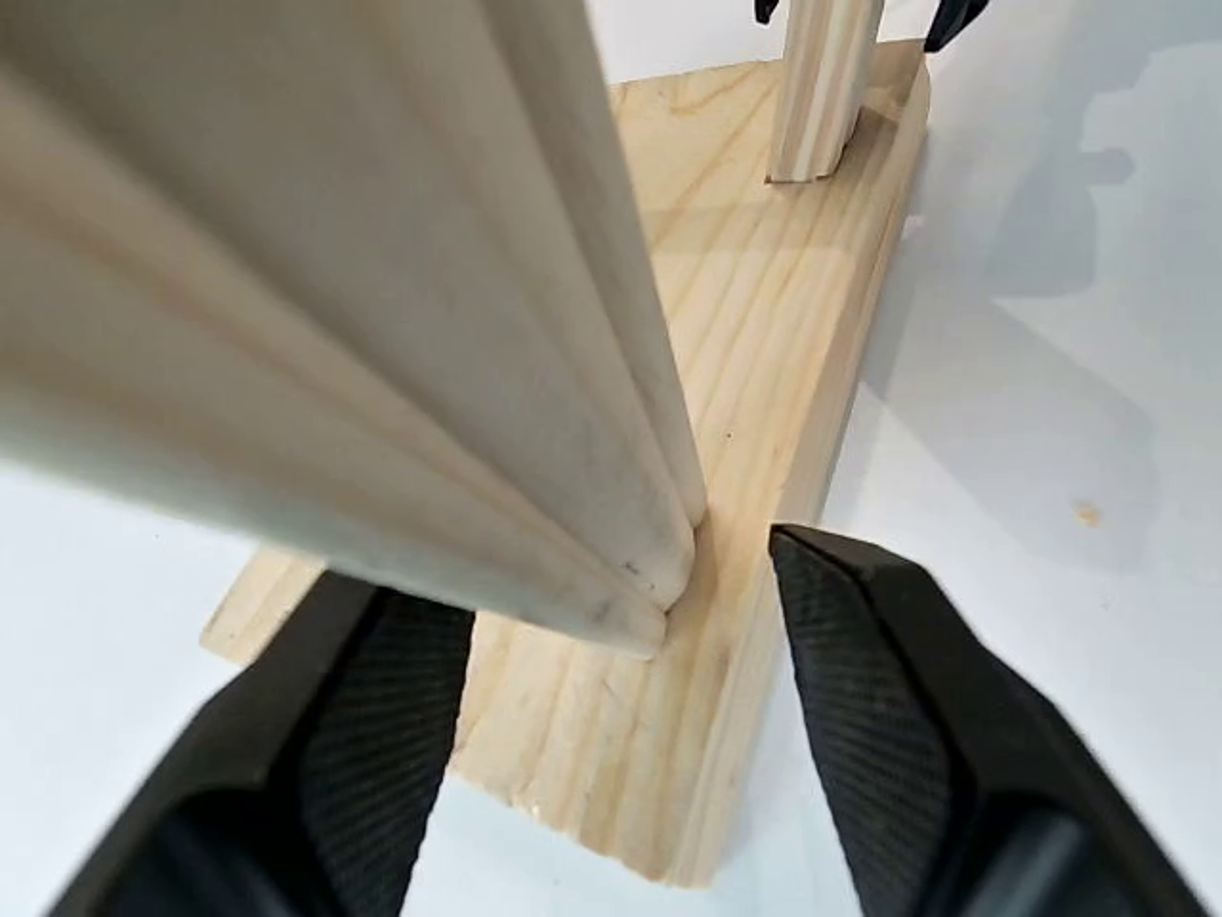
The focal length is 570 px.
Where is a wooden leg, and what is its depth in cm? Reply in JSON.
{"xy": [829, 39], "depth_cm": 15.2}
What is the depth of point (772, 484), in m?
0.13
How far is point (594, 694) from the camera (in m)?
0.12
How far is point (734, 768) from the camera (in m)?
0.11
